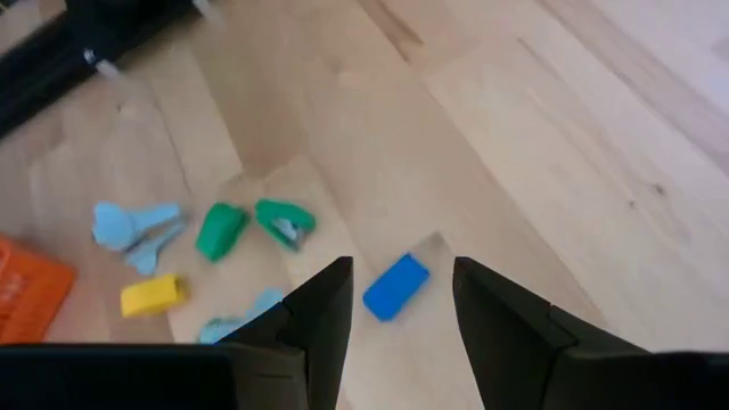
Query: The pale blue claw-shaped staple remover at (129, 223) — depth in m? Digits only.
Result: 0.239
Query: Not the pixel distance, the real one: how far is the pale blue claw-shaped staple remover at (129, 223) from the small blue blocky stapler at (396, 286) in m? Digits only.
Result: 0.179
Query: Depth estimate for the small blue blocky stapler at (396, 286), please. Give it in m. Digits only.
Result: 0.199
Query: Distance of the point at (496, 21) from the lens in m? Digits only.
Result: 0.253
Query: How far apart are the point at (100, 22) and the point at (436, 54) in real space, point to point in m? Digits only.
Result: 0.294
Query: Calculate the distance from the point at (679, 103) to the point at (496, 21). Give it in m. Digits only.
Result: 0.122
